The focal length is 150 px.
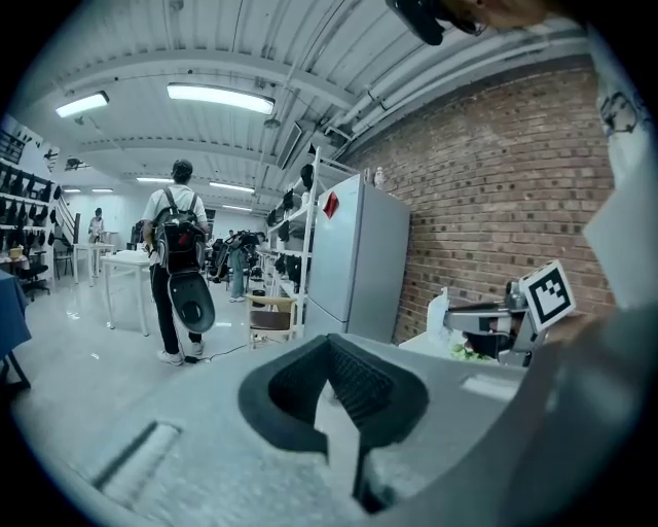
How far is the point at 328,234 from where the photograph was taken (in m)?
1.038

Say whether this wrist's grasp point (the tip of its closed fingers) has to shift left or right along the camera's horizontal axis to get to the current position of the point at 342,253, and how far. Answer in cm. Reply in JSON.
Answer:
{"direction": "right", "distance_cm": 7.1}

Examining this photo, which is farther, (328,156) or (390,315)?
(328,156)

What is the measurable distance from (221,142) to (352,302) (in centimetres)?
349.1

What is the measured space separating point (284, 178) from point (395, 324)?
12.088 ft

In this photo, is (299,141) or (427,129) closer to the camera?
(427,129)

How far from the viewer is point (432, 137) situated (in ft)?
3.040

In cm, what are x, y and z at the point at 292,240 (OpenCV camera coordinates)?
(-47.0, -25.7, 194.6)

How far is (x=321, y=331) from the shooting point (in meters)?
1.031

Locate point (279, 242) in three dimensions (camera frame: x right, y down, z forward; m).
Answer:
(-0.727, -0.261, 2.186)

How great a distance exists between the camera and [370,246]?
0.894m

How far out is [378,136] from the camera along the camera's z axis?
147.3cm

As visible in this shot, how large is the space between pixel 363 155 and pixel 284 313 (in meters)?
2.040

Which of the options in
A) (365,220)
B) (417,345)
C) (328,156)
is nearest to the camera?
(417,345)

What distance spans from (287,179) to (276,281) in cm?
247.2

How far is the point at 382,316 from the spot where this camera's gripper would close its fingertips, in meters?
1.047

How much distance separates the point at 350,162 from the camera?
1948 millimetres

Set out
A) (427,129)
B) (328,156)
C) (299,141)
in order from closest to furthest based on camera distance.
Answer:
1. (427,129)
2. (299,141)
3. (328,156)

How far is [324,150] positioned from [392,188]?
52.93 inches

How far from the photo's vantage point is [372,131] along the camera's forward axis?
1.555 metres

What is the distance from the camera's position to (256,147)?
2.428 meters

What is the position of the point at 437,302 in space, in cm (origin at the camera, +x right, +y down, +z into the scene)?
(16.6, 6.4, 20.6)

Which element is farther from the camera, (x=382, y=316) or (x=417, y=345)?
(x=382, y=316)

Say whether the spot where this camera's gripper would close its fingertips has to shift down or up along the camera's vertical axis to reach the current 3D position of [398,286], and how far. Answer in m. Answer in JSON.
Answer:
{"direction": "down", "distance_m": 0.140}

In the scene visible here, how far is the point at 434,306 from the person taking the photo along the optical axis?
20.4cm

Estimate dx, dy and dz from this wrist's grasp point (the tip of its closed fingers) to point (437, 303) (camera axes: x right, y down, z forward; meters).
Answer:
(0.157, 0.012, 0.094)

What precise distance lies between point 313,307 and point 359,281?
479 millimetres
